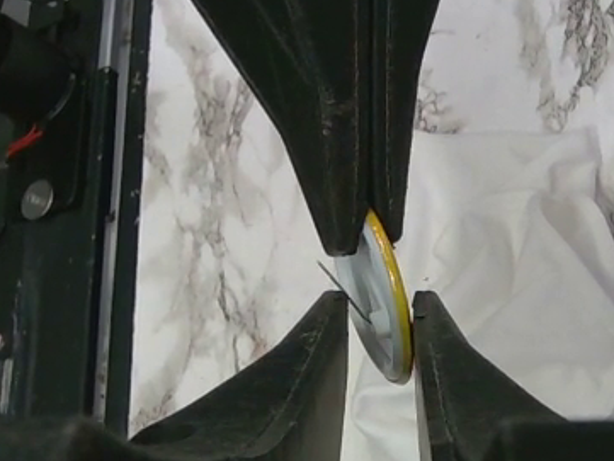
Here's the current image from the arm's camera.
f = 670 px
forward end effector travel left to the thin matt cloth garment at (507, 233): 12.7 centimetres
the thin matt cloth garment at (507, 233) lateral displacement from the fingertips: right 5.7 centimetres
